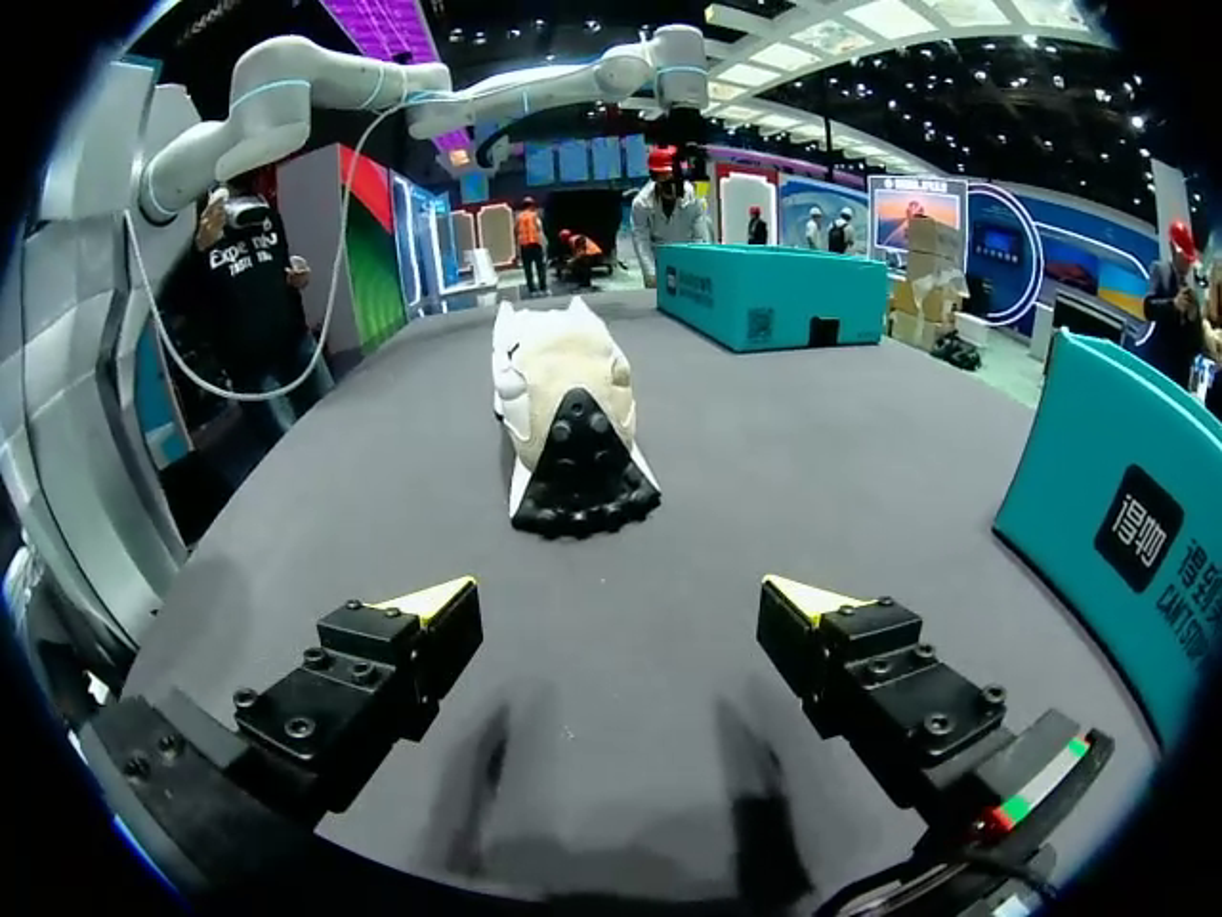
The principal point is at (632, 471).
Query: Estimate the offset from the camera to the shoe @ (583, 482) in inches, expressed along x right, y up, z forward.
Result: (-0.8, -0.9, 8.4)
